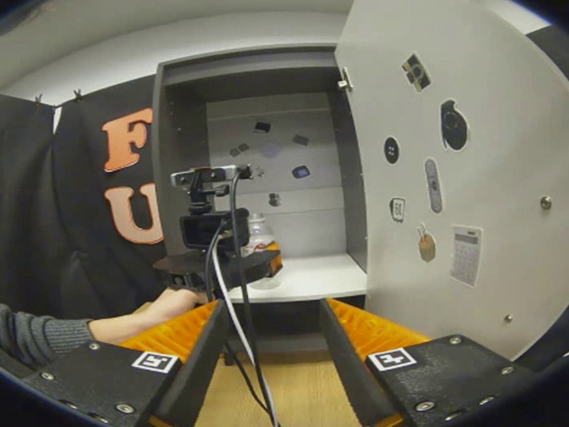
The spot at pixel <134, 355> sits 6 centimeters from the camera.
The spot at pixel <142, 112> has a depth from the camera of 74 centimeters.
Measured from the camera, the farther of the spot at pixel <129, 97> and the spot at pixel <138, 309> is the spot at pixel <138, 309>.
